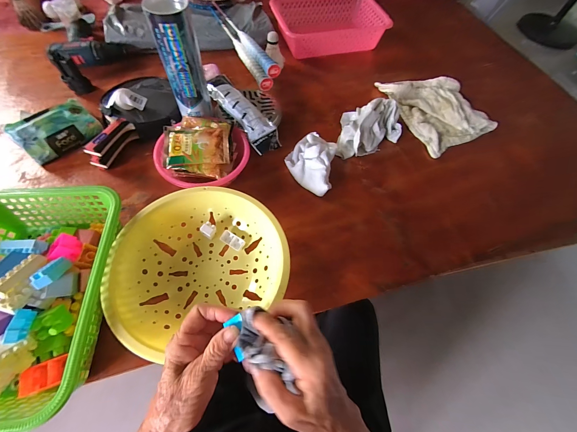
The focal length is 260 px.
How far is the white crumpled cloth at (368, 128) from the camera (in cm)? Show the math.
Opposite edges: (336, 143), (399, 115)
True size ≈ 14.9 cm
Apparent size = √((399 − 336)² + (143 − 115)²) = 69 px
Depth = focal length × true size / apparent size = 260 × 14.9 / 69 = 56.1 cm
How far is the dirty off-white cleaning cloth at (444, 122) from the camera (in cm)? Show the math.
Opposite edges: (377, 82), (438, 158)
True size ≈ 23.8 cm
Apparent size = √((438 − 377)² + (158 − 82)²) = 97 px
Depth = focal length × true size / apparent size = 260 × 23.8 / 97 = 63.8 cm
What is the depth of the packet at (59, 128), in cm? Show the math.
Opposite edges: (20, 147), (89, 112)
True size ≈ 15.3 cm
Apparent size = √((89 − 20)² + (147 − 112)²) = 77 px
Depth = focal length × true size / apparent size = 260 × 15.3 / 77 = 51.7 cm
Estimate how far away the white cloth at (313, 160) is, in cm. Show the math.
Opposite edges: (335, 143), (300, 185)
True size ≈ 11.2 cm
Apparent size = √((335 − 300)² + (185 − 143)²) = 55 px
Depth = focal length × true size / apparent size = 260 × 11.2 / 55 = 52.9 cm
